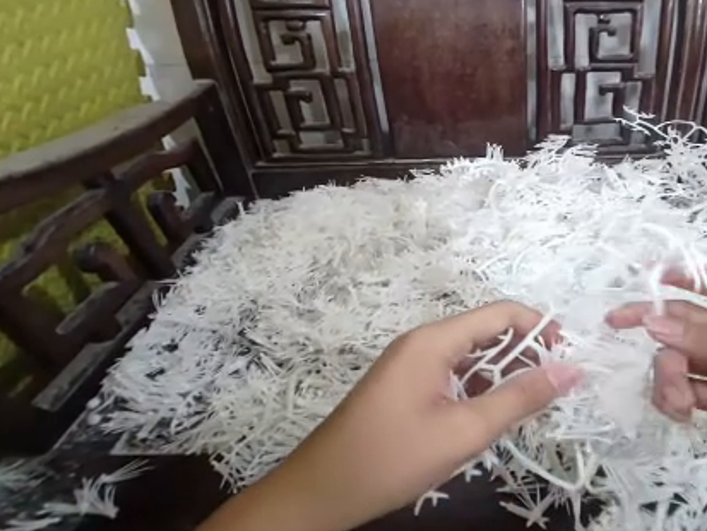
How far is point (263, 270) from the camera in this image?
64.3 centimetres

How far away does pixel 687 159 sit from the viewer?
1.869 feet

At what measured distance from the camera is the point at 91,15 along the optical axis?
2.074 feet

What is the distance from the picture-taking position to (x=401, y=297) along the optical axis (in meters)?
0.542

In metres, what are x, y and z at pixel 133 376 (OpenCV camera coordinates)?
(-0.177, 0.119, 0.562)

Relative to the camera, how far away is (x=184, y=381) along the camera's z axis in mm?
550

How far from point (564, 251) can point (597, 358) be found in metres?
0.283

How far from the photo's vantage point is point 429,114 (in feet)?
2.151

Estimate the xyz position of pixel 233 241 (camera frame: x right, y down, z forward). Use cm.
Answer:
(-13.2, -4.1, 68.6)

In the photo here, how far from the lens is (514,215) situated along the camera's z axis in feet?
1.824

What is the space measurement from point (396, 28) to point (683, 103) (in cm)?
37.7

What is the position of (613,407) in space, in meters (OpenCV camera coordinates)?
(0.115, 0.084, 0.237)

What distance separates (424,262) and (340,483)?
1.200 ft

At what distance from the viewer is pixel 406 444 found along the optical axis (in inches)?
8.61

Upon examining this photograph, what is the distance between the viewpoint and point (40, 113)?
23.92 inches

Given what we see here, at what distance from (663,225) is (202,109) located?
1.861ft

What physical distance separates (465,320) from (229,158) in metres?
0.604
